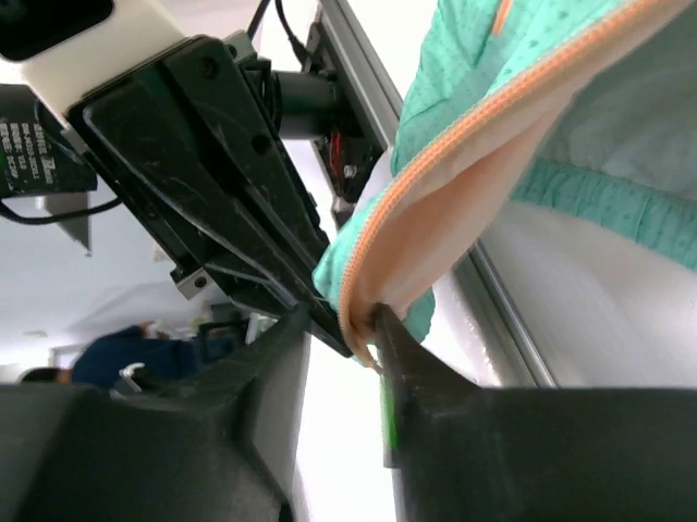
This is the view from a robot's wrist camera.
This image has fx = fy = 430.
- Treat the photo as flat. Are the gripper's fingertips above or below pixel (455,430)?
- Above.
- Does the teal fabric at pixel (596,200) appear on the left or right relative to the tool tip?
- Right.
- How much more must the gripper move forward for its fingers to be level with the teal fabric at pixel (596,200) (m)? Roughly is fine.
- 0.06 m.
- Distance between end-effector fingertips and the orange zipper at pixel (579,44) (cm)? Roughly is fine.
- 10 cm.
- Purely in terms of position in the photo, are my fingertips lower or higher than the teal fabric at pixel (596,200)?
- Lower.
